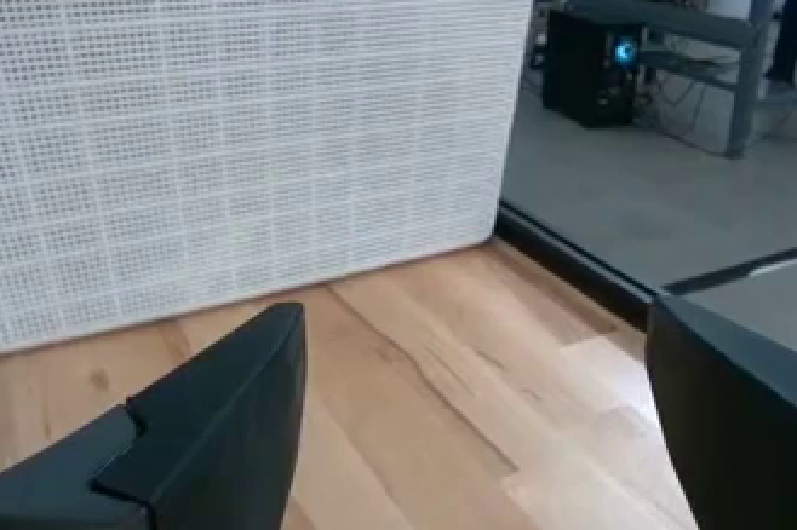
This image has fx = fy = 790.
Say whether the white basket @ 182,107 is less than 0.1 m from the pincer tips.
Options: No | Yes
No
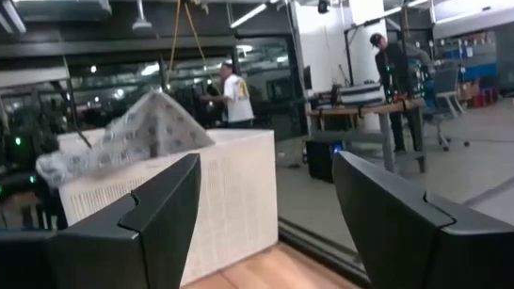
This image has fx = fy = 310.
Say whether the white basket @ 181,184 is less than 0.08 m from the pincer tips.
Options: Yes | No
Yes
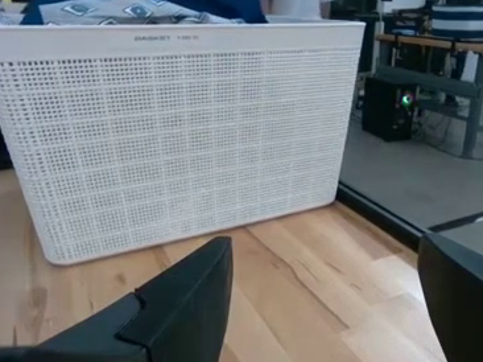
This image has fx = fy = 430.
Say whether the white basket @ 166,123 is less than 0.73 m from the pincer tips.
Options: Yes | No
Yes
